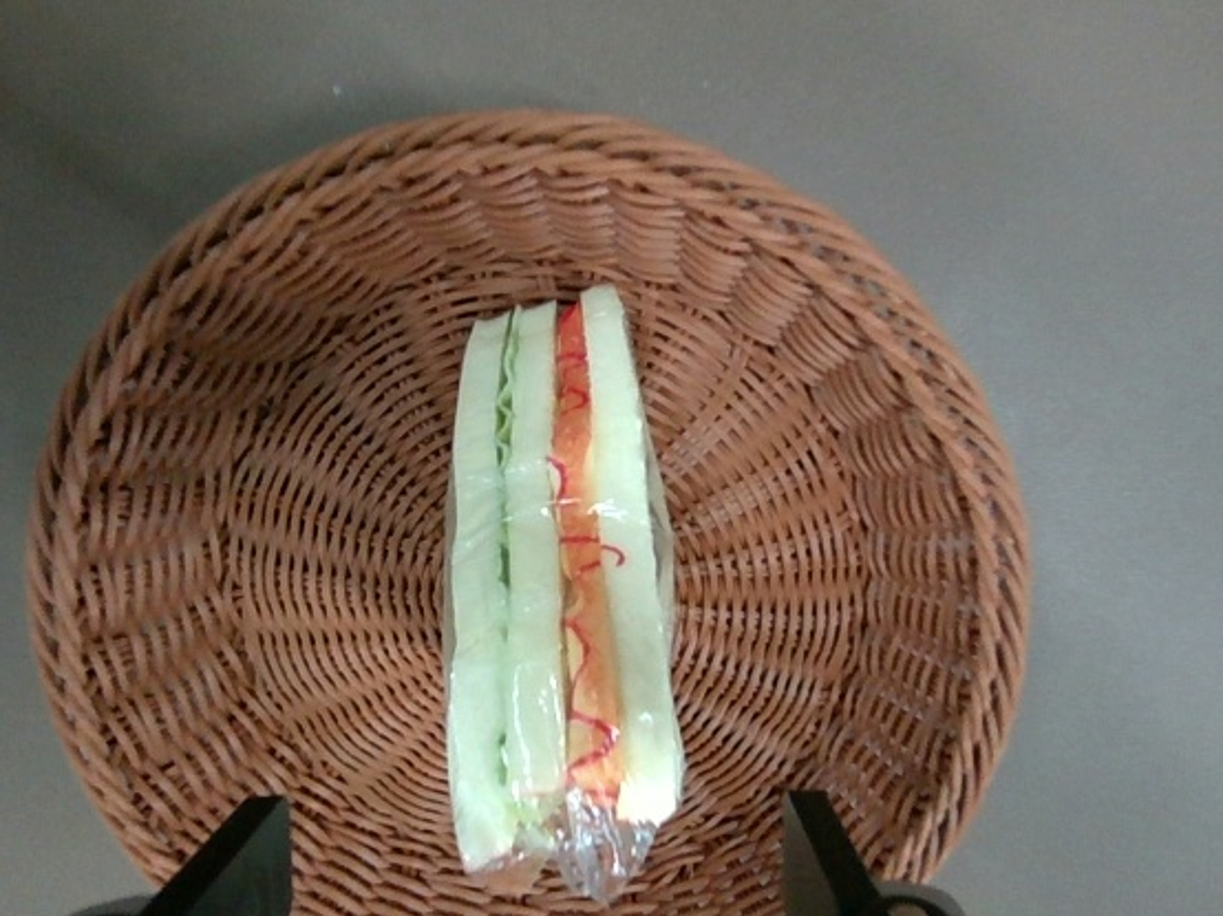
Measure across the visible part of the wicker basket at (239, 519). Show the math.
True size ≈ 28.7 cm
Opposite edges: (29, 549), (1025, 549)
Size in pixels = 1025 − 29 = 996 px
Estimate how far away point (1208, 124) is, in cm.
27.4
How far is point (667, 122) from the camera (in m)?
0.27
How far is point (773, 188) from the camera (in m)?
0.22
